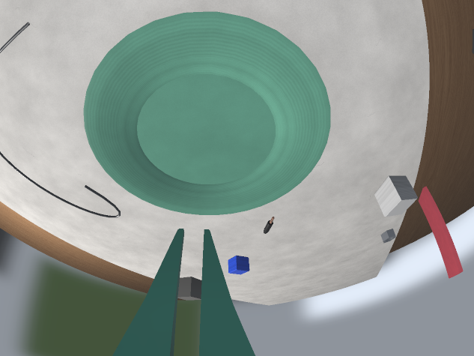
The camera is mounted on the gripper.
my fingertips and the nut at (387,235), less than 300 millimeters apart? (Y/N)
N.

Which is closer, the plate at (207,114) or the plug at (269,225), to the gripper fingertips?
The plate.

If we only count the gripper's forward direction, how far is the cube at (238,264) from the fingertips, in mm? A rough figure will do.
~115 millimeters.

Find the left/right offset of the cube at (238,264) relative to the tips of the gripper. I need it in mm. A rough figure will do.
Right 53 millimeters.

